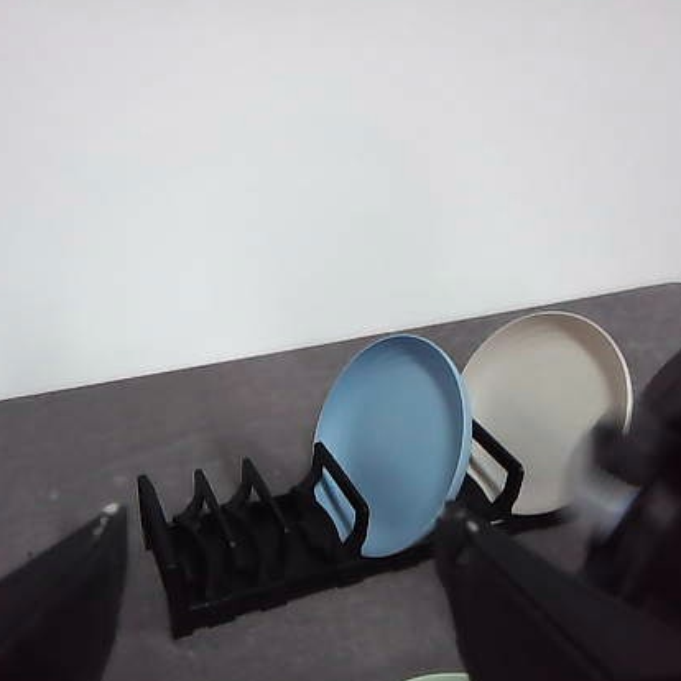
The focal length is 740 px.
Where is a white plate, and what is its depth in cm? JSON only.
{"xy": [551, 372], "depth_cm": 72.7}
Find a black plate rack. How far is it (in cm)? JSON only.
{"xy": [259, 550], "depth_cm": 65.3}
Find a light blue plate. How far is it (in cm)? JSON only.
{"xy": [393, 426], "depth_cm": 69.0}
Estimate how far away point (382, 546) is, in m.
0.637
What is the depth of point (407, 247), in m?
0.988
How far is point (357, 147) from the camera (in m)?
0.892
